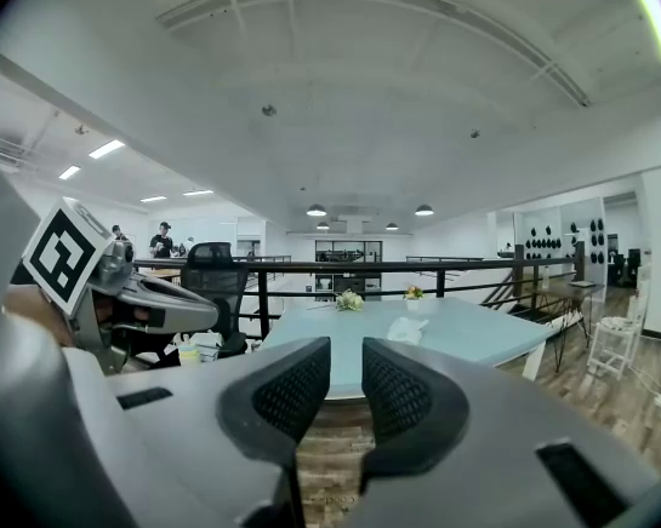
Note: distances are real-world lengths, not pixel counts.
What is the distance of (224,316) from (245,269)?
334 mm

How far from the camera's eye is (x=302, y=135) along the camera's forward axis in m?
2.926

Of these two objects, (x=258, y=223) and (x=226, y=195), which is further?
(x=258, y=223)

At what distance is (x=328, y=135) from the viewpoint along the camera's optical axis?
295.4cm

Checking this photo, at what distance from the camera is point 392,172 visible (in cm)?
421.1

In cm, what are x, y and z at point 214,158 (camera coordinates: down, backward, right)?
(-171.3, -251.5, -196.8)

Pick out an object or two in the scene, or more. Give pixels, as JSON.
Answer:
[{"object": "person", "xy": [164, 240]}]

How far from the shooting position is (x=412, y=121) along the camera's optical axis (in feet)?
8.045

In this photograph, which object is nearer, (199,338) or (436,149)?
(199,338)

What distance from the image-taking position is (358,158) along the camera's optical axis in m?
3.701

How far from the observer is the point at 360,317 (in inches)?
34.62

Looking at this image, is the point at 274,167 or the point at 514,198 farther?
the point at 274,167

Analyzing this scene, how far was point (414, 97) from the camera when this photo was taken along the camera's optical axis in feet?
6.341

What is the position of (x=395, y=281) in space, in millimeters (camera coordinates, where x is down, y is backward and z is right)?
(714, -6917, 2563)

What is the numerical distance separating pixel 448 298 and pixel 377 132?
318.6 cm

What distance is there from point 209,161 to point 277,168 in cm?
178.2

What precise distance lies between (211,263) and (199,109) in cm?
230.1

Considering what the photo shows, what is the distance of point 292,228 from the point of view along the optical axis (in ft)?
23.162
